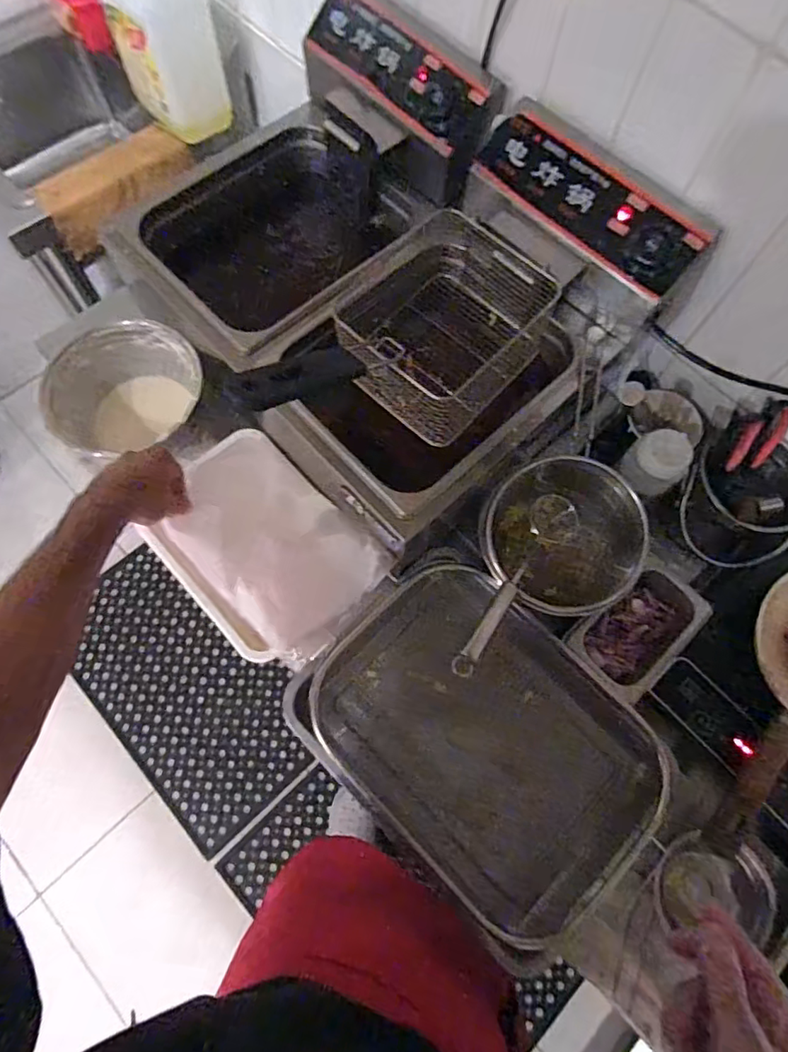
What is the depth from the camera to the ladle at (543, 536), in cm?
64.1
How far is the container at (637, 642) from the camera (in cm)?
70.0
